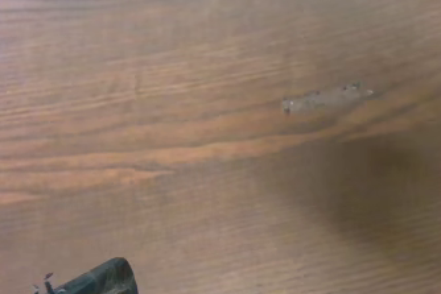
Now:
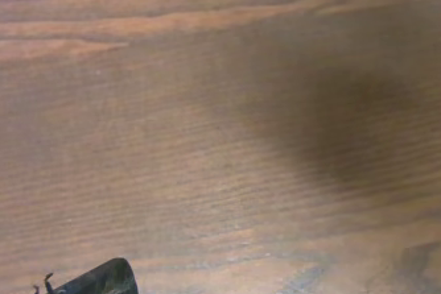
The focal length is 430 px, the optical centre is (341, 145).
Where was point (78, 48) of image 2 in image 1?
[129, 176]
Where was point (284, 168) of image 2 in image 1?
[312, 286]
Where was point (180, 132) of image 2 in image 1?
[216, 253]
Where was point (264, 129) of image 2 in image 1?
[294, 249]
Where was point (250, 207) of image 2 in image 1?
out of view
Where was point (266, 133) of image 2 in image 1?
[295, 253]
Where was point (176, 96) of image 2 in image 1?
[214, 219]
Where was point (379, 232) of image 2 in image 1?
out of view
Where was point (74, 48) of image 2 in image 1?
[126, 176]
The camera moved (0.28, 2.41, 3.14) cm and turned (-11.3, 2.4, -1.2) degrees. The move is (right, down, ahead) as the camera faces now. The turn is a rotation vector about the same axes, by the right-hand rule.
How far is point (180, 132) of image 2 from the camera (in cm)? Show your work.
Same point in image 1: (216, 253)
Lens distortion: small
Corrected for the turn = (216, 253) rotated by (11.3, -2.4, 1.2) degrees = (199, 164)
Parallax in y = 164 − 132 = 32 px
Pixels from centre = 164 − 145 = 19 px
Depth = (focal length × move down − pixels from centre × move ahead) / parallax = (430 × 2.41 − 19 × 3.14) / 32 = (1036.3 − 59.66) / 32 = 976.64 / 32 = 30.5 cm
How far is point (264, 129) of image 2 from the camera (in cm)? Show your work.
Same point in image 1: (294, 249)
Lens distortion: small
Corrected for the turn = (294, 249) rotated by (11.3, -2.4, 1.2) degrees = (276, 161)
Parallax in y = 161 − 129 = 32 px
Pixels from centre = 161 − 145 = 16 px
Depth = (focal length × move down − pixels from centre × move ahead) / parallax = (430 × 2.41 − 16 × 3.14) / 32 = (1036.3 − 50.24) / 32 = 986.06 / 32 = 30.8 cm
